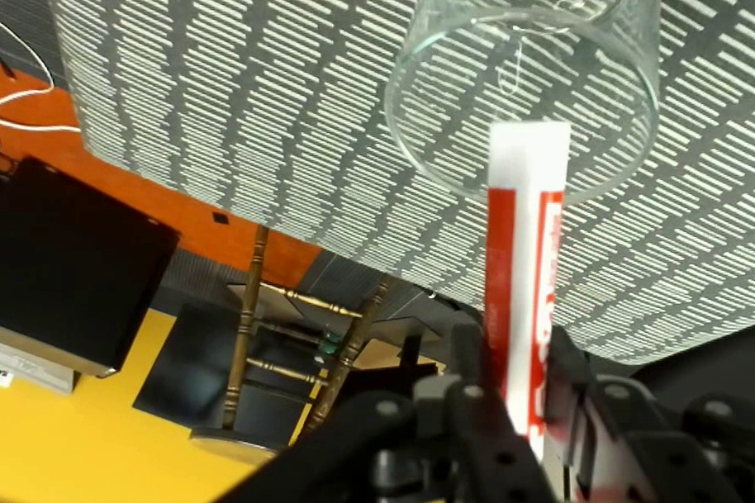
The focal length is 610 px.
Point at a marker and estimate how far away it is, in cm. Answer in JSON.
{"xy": [524, 248], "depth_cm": 13.8}
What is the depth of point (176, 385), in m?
2.041
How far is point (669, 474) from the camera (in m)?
0.094
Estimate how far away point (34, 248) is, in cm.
167.7
